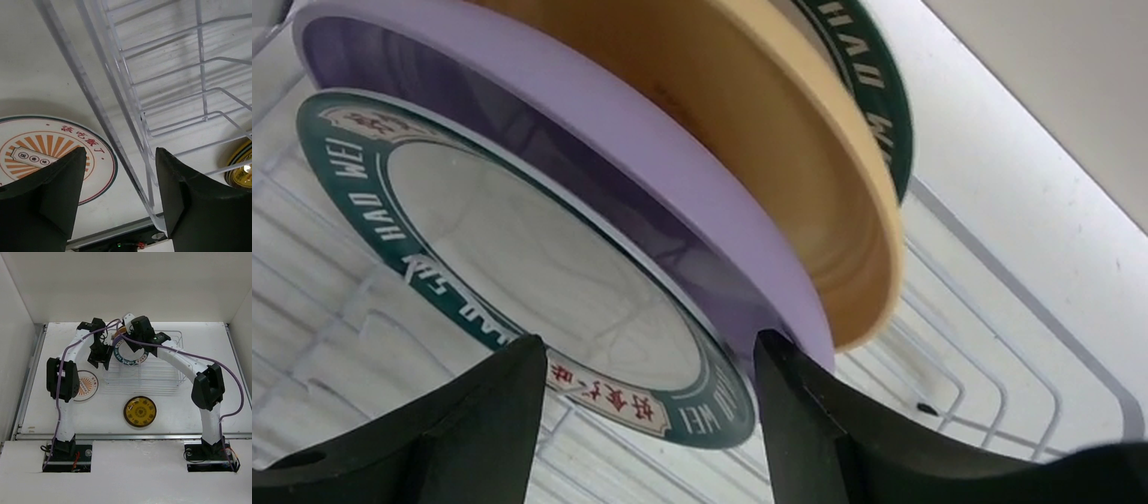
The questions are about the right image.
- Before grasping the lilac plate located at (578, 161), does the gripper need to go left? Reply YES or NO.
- YES
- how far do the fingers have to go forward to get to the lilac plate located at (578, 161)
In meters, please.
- 0.023 meters
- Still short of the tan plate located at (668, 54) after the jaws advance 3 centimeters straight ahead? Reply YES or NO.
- YES
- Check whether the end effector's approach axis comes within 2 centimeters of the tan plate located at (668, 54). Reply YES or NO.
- NO
